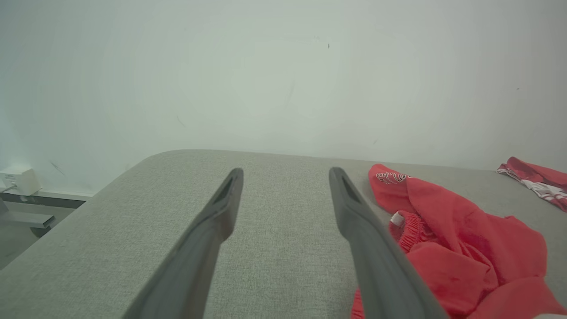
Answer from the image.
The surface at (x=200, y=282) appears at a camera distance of 64 mm.
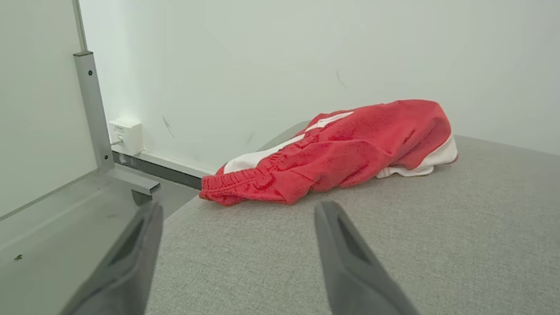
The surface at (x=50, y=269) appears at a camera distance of 769 mm.
